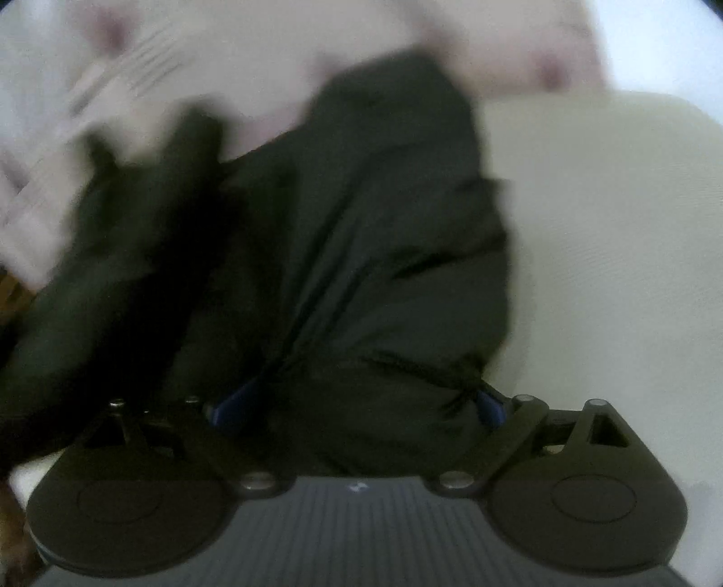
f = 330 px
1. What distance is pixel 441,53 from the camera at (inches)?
around 12.5 inches
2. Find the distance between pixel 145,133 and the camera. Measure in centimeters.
around 44.8 centimeters
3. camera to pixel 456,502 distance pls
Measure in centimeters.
around 5.1 centimeters
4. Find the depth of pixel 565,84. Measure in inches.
around 11.4 inches
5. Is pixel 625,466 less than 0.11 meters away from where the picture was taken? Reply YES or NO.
YES
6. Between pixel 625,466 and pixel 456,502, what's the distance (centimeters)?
around 4.0 centimeters
